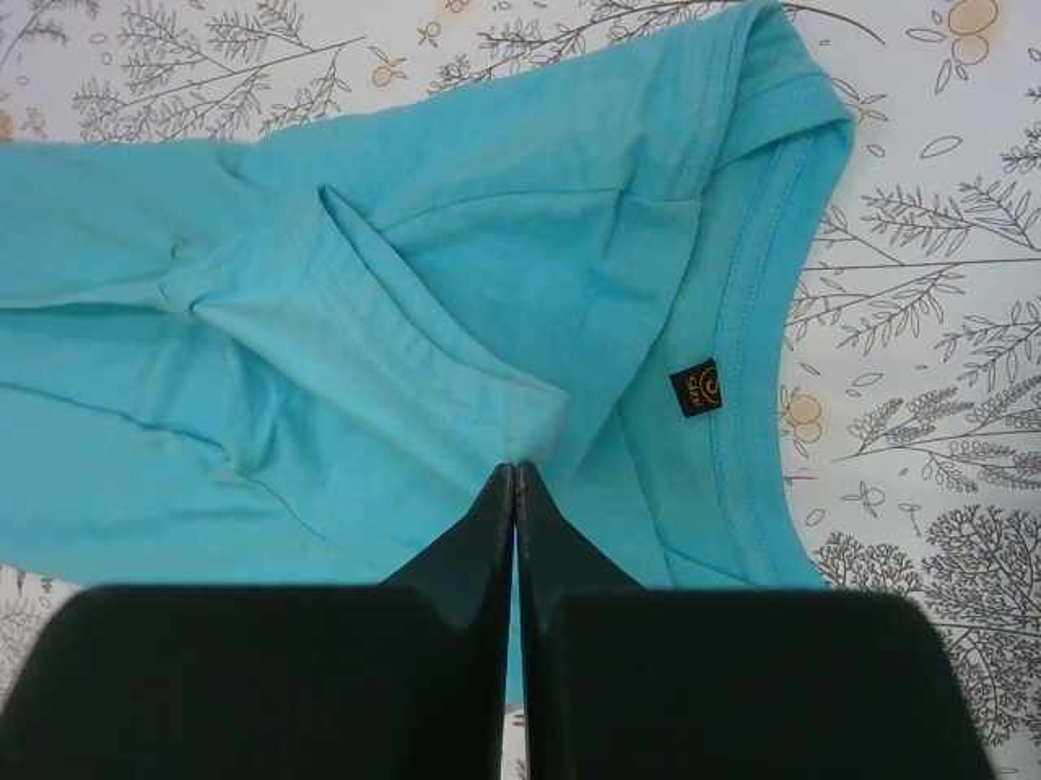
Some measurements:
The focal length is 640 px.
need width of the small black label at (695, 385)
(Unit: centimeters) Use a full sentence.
From the image, the width of the small black label at (695, 385) is estimated at 1.5 cm.
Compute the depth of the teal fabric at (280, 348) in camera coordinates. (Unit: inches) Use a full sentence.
The teal fabric at (280, 348) is at a depth of 9.2 in.
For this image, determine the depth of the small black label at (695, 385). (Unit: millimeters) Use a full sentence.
Relative to the camera, the small black label at (695, 385) sits at a depth of 218 mm.
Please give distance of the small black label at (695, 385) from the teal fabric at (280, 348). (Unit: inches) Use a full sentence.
Between the small black label at (695, 385) and the teal fabric at (280, 348), the distance is 5.8 in.
